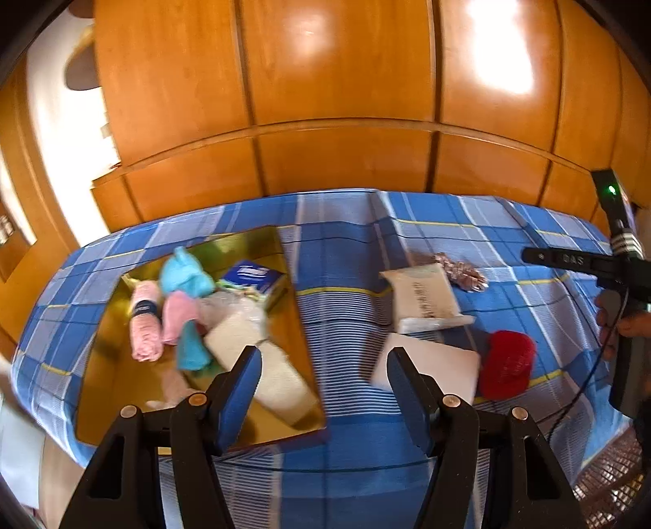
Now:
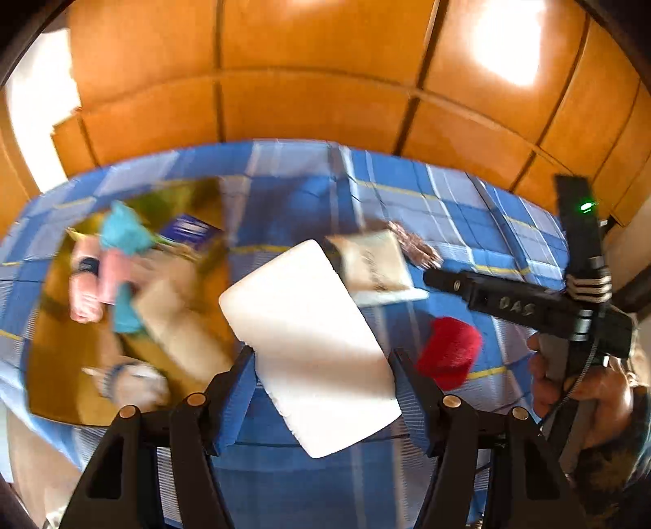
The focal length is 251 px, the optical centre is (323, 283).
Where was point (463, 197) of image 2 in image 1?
[496, 220]
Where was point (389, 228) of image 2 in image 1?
[436, 261]
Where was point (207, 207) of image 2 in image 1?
[266, 253]
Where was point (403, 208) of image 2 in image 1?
[445, 239]
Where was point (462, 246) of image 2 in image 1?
[503, 266]
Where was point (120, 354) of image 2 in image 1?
[185, 388]
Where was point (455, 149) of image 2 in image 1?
[480, 175]
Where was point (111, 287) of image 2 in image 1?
[174, 326]
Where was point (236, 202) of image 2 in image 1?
[291, 248]
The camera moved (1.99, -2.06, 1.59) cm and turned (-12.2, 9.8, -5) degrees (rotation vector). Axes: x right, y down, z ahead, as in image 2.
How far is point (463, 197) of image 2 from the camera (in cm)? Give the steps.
In image 1: (496, 220)
Lens distortion: too large to triangulate
Depth ~ 42.6 cm
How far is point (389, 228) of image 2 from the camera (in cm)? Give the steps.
In image 1: (436, 261)
Lens distortion: too large to triangulate
Depth ~ 30.6 cm
